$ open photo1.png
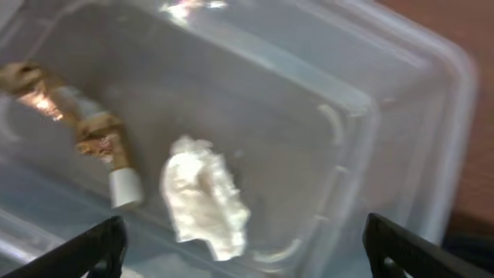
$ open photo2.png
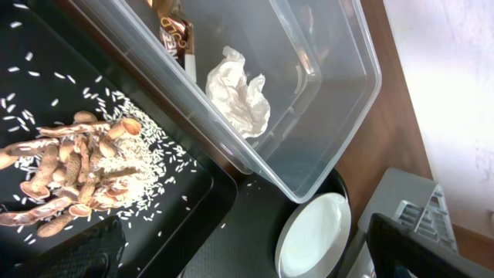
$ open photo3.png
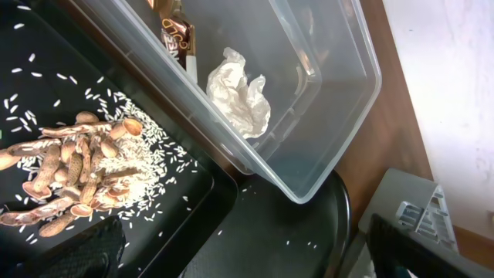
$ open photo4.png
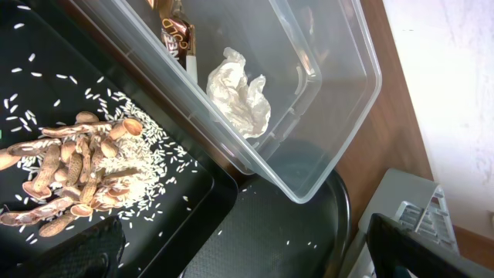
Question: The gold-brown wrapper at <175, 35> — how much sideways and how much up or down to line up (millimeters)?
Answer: 62 mm to the left and 58 mm up in the tool frame.

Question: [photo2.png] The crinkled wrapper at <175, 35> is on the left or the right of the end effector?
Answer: The crinkled wrapper at <175, 35>? left.

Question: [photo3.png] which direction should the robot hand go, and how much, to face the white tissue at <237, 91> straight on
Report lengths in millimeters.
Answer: Move 10 mm to the left and 5 mm up to align with the white tissue at <237, 91>.

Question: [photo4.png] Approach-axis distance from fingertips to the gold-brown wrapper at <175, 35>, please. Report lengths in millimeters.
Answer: Around 163 mm forward.

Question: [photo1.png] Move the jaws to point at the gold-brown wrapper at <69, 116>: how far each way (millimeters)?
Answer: Roughly 132 mm to the left and 6 mm up.

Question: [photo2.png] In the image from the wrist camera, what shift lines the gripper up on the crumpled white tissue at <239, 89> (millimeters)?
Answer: Shift it 8 mm to the left and 7 mm up.

